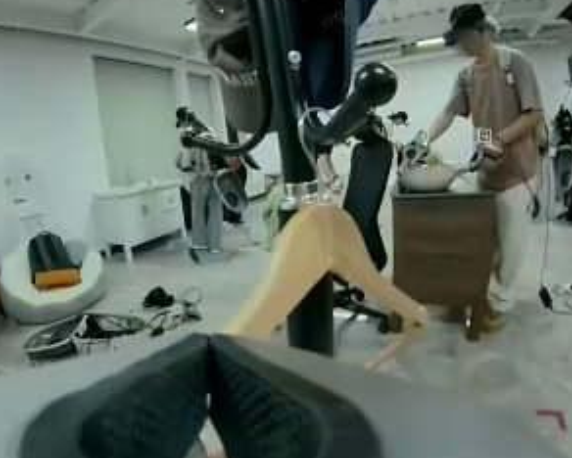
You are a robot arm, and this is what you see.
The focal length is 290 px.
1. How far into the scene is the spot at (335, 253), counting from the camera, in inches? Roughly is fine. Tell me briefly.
The spot at (335, 253) is at a depth of 9 inches.
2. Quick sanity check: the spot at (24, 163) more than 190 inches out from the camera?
no
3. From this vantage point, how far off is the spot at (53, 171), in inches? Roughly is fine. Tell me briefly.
Seen from the camera, the spot at (53, 171) lies at a depth of 96 inches.
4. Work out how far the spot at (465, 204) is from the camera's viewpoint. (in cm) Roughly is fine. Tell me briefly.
The distance from the camera to the spot at (465, 204) is 134 centimetres.
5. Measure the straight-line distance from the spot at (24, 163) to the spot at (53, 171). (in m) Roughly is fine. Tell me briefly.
The distance separating the spot at (24, 163) and the spot at (53, 171) is roughly 0.34 metres.
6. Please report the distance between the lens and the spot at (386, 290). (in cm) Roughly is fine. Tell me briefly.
Looking through the camera, the spot at (386, 290) is about 27 centimetres away.
